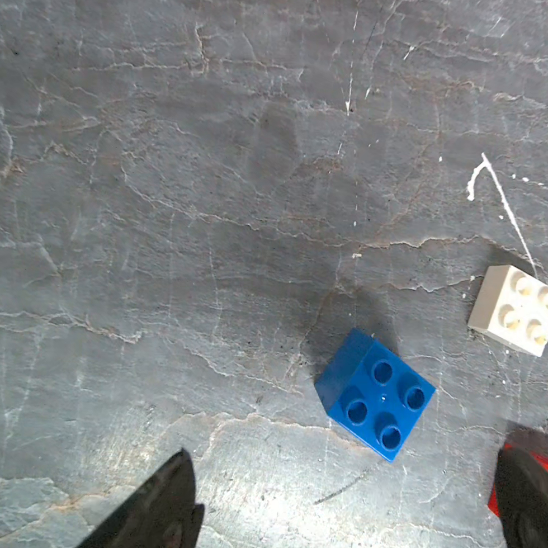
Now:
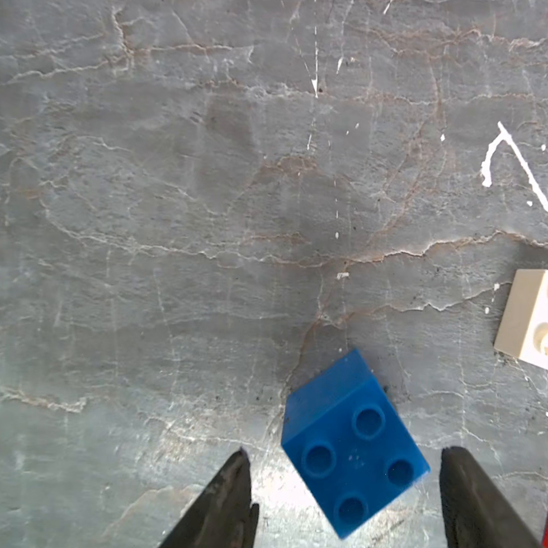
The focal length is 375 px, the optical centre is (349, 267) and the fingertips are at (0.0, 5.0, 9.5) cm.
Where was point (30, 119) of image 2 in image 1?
[120, 101]
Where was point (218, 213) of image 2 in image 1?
[264, 195]
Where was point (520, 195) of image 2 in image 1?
[494, 210]
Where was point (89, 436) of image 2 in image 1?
[140, 364]
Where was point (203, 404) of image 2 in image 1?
[237, 346]
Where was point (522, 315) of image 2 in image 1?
[491, 298]
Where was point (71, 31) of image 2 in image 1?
[160, 36]
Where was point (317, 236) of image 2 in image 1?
[340, 222]
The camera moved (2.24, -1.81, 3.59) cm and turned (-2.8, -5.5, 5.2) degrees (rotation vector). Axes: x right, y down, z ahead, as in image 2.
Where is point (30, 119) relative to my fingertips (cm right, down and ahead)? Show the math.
In image 1: (120, 101)
Lens distortion: small
Corrected for the turn = (120, 101) rotated by (2.8, 5.5, -5.2) degrees = (149, 108)
Disparity in x = 149 - 30 = 119 px
Pixels from centre = 149 - 349 = -200 px
Depth = (focal length × move right - pixels from centre × move ahead) / disparity = (375 × 2.24 - (-200) × 3.59) / 119 = (840 - (-718)) / 119 = 1558 / 119 = 13.1 cm
Right of the camera ≈ -11.2 cm
Down from the camera ≈ -4.8 cm
From the fingertips = (right, down, depth) - fingertips = (-11.2, -4.8, 13.1) - (0.0, 5.0, 9.5) = (-11.2, -9.8, 3.6) cm
Between the fingers? no
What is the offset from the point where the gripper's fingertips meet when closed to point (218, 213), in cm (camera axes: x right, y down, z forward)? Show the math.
In image 1: (264, 195)
Lens distortion: small
Corrected for the turn = (264, 195) rotated by (2.8, 5.5, -5.2) degrees = (294, 184)
Disparity in x = 294 - 218 = 76 px
Pixels from centre = 294 - 349 = -55 px
Depth = (focal length × move right - pixels from centre × move ahead) / disparity = (375 × 2.24 - (-55) × 3.59) / 76 = (840 - (-197.45)) / 76 = 1037.45 / 76 = 13.7 cm
Right of the camera ≈ -4.8 cm
Down from the camera ≈ -1.8 cm
From the fingertips = (right, down, depth) - fingertips = (-4.8, -1.8, 13.7) - (0.0, 5.0, 9.5) = (-4.8, -6.8, 4.2) cm
Between the fingers? no
